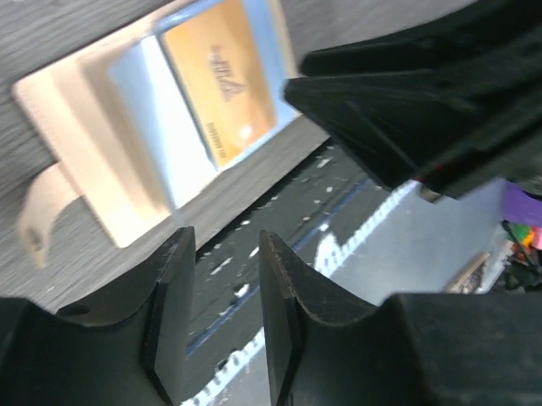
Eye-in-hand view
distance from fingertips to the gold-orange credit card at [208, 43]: 12cm
